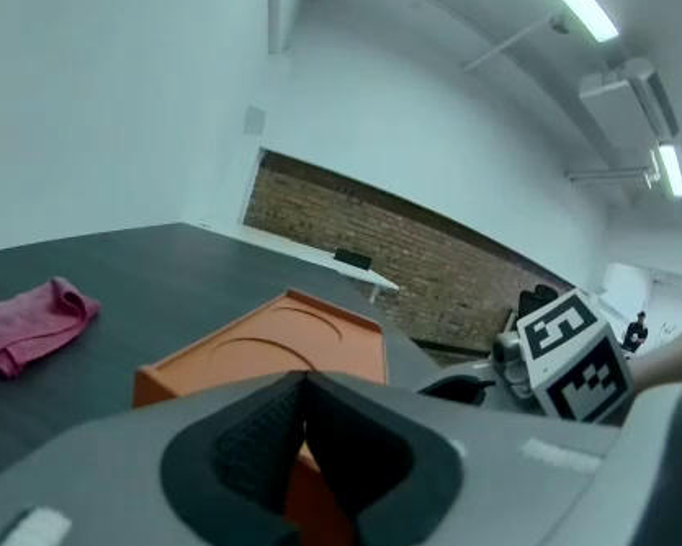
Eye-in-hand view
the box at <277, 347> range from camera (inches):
7.7
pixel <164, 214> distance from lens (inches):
30.0
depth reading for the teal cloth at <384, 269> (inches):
Not in view.
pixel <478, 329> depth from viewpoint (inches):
105.4
